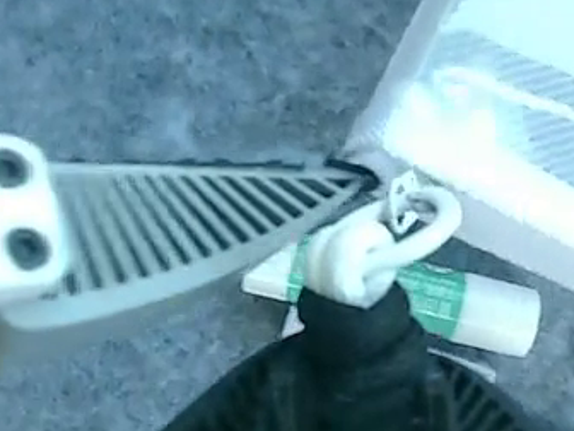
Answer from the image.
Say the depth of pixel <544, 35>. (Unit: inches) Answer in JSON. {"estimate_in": 8.4}
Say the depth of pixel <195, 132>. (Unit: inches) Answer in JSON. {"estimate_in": 9.1}
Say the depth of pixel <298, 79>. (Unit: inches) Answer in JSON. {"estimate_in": 9.0}
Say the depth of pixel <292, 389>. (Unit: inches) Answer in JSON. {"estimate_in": 4.5}
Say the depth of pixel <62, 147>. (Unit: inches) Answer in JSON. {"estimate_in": 9.3}
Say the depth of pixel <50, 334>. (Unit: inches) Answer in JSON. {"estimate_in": 3.8}
